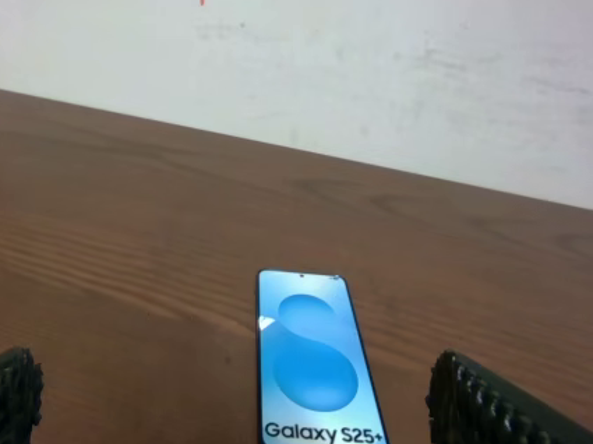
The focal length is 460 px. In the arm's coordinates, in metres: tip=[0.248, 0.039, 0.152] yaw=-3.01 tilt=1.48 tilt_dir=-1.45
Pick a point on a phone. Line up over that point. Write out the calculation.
Phone: pixel (321, 423)
Going straight down, the gripper lands: below the image
Gap right in the image ≈ 0.068 m
Gap up in the image ≈ 0.097 m
Image right, in the arm's axes = (cos(yaw), sin(yaw)) = (cos(-3.01), sin(-3.01)) = (-0.991, -0.131)
Image up, in the arm's axes = (-sin(yaw), cos(yaw)) = (0.131, -0.991)
Move = gap right × image right + gap up × image up = 0.068 × (-0.991, -0.131) + 0.097 × (0.131, -0.991) = (-0.055, -0.105) m
Target = tip + move = (0.248, 0.039) + (-0.055, -0.105) = (0.193, -0.066) m
Distance to move = √((-0.055)² + (-0.105)²) = 0.119 m
Lined up before moving (within 0.02 m)? 0.119 ≥ 0.02, so no
